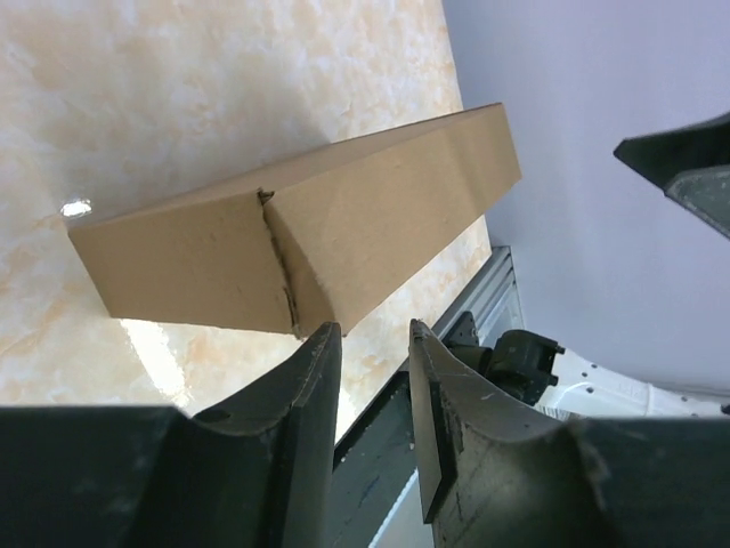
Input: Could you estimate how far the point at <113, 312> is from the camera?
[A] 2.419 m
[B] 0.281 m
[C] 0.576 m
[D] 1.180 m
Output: [B] 0.281 m
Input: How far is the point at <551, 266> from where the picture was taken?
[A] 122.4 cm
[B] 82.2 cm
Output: [B] 82.2 cm
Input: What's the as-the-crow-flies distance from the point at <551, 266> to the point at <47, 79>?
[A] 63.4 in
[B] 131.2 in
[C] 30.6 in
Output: [C] 30.6 in
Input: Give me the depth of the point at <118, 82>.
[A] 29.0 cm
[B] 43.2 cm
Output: [A] 29.0 cm
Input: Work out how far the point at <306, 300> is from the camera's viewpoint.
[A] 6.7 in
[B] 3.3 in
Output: [A] 6.7 in
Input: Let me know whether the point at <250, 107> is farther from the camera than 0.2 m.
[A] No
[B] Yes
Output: [B] Yes
